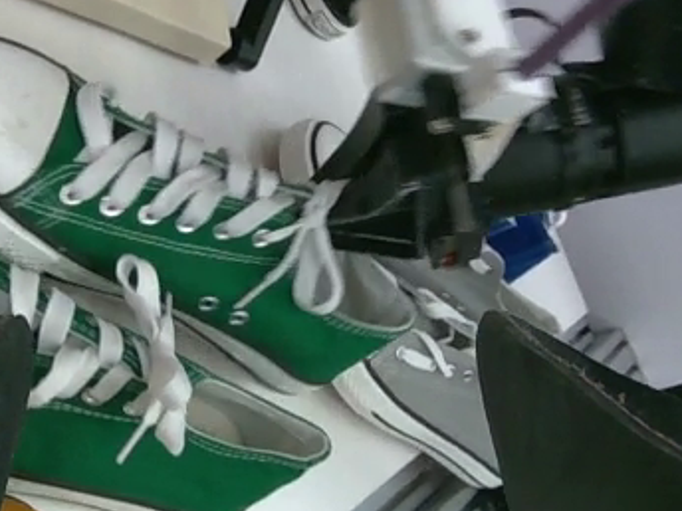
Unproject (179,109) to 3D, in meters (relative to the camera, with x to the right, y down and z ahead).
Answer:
(-0.100, -0.090, 0.468)

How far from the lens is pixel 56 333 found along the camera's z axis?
0.28 metres

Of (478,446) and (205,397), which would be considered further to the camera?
(478,446)

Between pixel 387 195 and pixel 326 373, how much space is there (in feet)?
0.37

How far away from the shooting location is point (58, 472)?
0.991ft

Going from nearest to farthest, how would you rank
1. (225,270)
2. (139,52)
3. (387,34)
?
(387,34)
(225,270)
(139,52)

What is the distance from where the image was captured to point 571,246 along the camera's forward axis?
926 mm

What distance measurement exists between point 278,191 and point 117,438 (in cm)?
12.5

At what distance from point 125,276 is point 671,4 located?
0.734 feet

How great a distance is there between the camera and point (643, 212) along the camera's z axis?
882 millimetres

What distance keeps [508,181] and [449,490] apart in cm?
32.3

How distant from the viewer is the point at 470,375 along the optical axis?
52.3 cm

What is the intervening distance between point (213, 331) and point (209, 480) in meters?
0.07

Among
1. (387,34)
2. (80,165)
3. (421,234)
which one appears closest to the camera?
(387,34)

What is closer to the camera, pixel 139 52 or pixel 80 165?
pixel 80 165

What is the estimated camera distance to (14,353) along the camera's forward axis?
0.444 ft

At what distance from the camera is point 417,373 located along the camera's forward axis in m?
0.49

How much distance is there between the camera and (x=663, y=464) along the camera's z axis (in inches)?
3.40

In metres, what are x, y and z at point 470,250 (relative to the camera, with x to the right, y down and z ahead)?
(0.056, -0.002, 0.348)

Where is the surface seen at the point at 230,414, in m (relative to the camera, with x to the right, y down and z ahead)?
(-0.051, 0.073, 0.355)

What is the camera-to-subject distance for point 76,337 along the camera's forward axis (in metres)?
0.28

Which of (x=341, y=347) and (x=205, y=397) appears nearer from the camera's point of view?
(x=205, y=397)

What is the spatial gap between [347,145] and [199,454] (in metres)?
0.15
